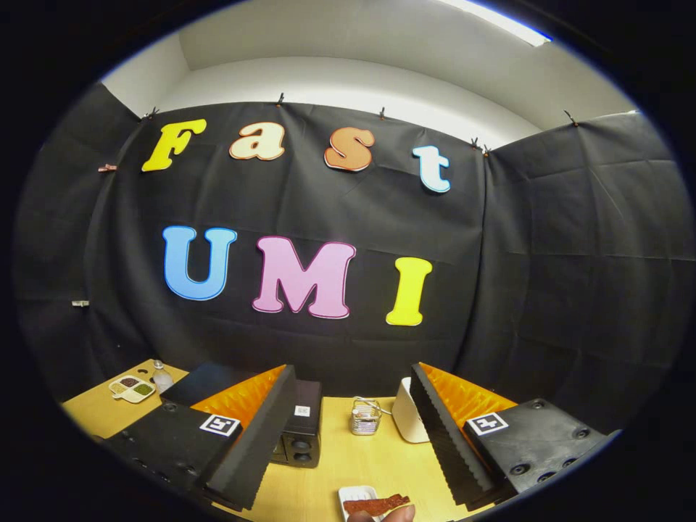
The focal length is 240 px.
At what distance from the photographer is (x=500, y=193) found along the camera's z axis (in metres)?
0.930

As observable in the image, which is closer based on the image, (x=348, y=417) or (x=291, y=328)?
(x=348, y=417)

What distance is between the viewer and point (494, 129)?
3.424ft

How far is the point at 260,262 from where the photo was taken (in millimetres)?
804

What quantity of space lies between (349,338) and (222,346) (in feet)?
1.622

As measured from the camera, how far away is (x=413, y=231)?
2.953 ft

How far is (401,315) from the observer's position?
0.878 meters

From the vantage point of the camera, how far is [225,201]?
785 millimetres

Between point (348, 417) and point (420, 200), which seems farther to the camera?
point (420, 200)

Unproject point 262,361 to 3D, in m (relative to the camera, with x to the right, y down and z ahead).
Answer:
(-0.325, 0.431, 0.782)

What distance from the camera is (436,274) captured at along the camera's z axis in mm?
909

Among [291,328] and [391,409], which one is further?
[291,328]

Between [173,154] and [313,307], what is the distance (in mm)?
991

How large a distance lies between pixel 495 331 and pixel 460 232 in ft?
1.713

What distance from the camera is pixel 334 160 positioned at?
2.788 feet

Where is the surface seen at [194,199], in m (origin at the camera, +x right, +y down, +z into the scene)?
(-0.597, -0.280, 0.759)

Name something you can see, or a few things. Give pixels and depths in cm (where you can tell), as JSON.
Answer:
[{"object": "small white plate", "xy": [350, 495]}, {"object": "divided dish", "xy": [132, 388]}, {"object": "small wire basket", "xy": [365, 416]}, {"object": "white container", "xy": [406, 415], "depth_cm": 47.5}, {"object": "wooden worktop", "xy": [346, 464]}, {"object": "toaster oven", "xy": [297, 428], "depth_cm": 30.8}]

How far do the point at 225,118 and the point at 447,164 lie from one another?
1.058 meters
